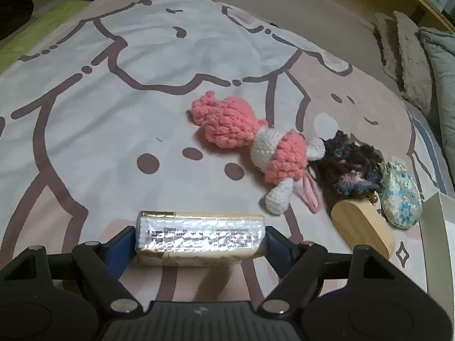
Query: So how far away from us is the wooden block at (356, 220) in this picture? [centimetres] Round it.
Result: 22 cm
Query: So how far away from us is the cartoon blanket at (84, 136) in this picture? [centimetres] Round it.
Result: 21 cm
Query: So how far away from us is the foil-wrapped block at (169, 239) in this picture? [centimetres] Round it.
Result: 12 cm
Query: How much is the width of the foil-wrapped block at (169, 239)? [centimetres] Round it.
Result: 3 cm
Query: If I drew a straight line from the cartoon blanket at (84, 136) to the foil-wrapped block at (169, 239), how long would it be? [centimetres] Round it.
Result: 14 cm
